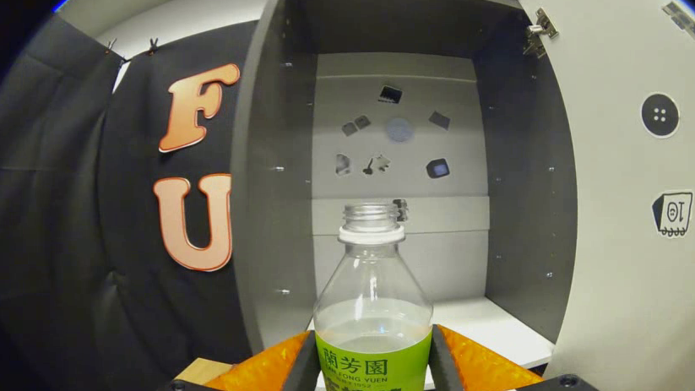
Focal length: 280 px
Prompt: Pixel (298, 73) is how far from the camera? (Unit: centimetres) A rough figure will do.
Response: 39

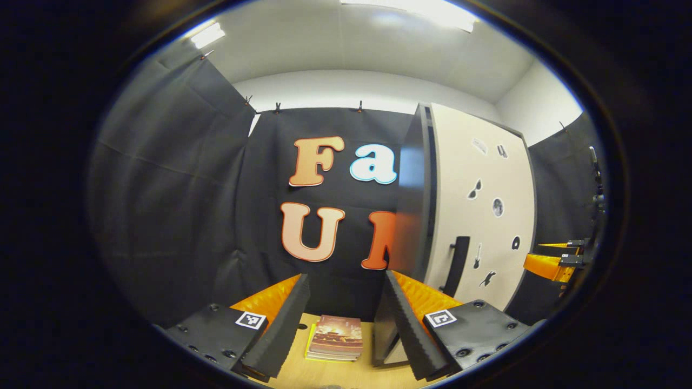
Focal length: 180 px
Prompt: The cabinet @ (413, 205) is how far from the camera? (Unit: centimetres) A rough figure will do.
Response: 39

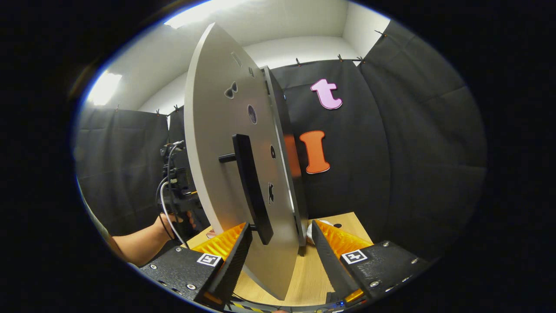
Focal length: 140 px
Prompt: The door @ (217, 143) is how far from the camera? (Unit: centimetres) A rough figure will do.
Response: 15

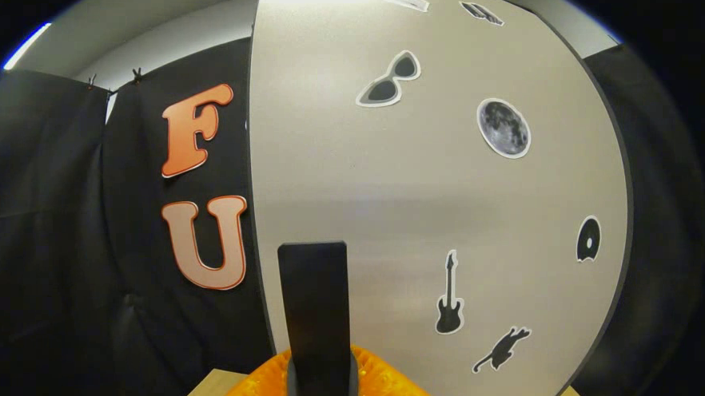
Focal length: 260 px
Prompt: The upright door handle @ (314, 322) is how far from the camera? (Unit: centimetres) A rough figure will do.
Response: 11

